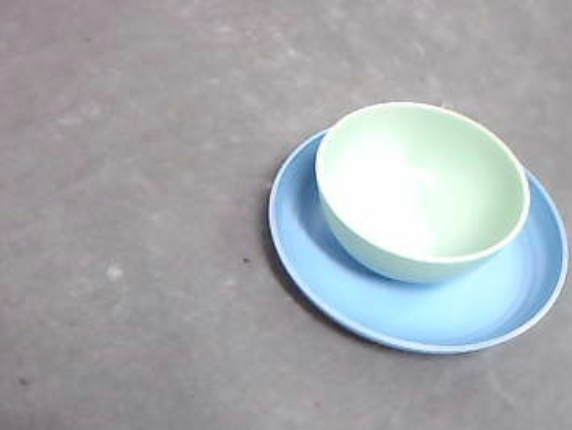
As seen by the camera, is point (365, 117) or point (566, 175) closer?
point (365, 117)

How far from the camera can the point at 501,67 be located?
0.639 meters

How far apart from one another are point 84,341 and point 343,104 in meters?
0.277

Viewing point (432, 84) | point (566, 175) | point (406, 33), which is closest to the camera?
point (566, 175)

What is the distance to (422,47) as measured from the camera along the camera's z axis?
0.646 m

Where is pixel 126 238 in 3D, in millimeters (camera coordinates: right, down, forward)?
(-100, 15, 478)

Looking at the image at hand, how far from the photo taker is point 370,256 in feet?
1.431

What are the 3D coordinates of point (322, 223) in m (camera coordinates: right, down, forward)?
(0.024, 0.006, 0.490)

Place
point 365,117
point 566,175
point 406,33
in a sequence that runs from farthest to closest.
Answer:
point 406,33
point 566,175
point 365,117

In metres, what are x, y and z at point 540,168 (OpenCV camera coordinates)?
(0.197, -0.036, 0.559)

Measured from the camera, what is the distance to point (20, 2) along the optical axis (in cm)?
62.6

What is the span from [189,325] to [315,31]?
1.029ft

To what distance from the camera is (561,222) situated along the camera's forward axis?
52.4cm

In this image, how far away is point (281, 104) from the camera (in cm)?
57.9

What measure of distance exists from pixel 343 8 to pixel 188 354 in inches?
14.78

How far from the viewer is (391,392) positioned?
1.373ft

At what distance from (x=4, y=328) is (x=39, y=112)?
181mm

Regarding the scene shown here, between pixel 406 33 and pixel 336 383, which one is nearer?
pixel 336 383

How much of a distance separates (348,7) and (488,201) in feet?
0.897

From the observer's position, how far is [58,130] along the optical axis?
53.7 cm

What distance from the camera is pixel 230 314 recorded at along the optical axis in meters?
0.446

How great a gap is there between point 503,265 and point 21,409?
303mm
